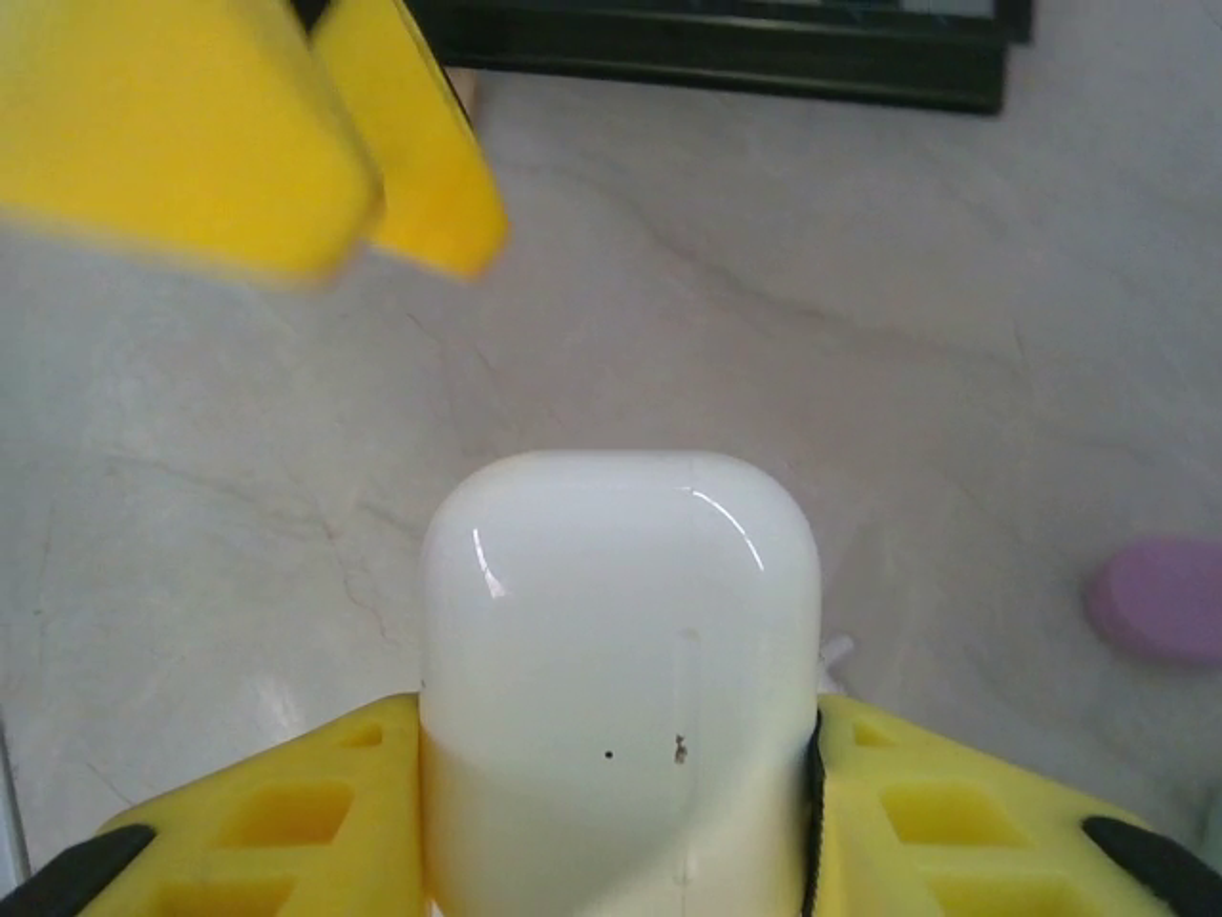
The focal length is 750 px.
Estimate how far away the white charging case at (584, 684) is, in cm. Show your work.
True size ≈ 4.0 cm
Opposite edges: (424, 684), (816, 684)
Size in pixels = 816 - 424 = 392 px
Depth = focal length × true size / size in pixels = 750 × 4.0 / 392 = 7.7 cm
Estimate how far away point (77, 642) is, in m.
0.32
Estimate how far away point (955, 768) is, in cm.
7.1
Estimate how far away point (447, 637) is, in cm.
7.6
